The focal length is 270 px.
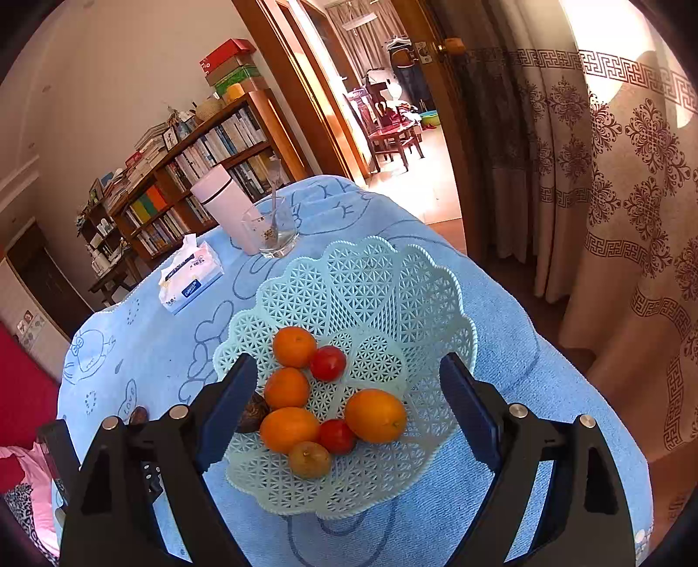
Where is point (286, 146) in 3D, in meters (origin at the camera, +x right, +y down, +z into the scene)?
(-0.285, -0.671, 1.147)

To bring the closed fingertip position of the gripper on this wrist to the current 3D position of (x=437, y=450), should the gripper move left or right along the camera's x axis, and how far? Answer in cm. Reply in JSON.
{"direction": "right", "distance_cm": 4.3}

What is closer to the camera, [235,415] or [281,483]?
[235,415]

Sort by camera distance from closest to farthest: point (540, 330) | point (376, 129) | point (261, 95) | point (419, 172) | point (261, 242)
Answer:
point (261, 242) < point (540, 330) < point (261, 95) < point (419, 172) < point (376, 129)

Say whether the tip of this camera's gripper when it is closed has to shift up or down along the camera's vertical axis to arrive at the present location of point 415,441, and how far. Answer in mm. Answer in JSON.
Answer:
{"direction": "down", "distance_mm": 54}

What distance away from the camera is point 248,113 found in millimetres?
1035

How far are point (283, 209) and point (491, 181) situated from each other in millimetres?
857

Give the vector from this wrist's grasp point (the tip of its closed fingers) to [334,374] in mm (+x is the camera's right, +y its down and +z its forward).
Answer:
(-10, 32, 72)

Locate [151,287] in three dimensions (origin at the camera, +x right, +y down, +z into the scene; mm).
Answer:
(-454, 4, 508)

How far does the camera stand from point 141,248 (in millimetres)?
1754

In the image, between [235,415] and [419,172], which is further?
[419,172]

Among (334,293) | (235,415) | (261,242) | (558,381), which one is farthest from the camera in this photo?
(261,242)

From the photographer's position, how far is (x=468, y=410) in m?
0.079

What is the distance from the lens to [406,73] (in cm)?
319.3

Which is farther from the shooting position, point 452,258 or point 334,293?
point 334,293

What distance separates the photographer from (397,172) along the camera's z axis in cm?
250.4

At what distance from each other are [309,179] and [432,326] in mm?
469

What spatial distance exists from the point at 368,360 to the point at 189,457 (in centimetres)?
17.0

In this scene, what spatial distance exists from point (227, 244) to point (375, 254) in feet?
1.279

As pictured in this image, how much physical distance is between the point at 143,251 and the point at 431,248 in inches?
92.65

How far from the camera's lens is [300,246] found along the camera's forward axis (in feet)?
1.271

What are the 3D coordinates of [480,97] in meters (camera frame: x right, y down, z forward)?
(0.449, -0.630, 0.649)

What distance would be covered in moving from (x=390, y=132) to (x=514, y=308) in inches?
108.52

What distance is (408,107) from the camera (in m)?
2.742

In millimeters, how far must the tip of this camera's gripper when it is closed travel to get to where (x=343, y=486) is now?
86

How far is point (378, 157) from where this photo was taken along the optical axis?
2.802m

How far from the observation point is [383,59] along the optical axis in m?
3.421
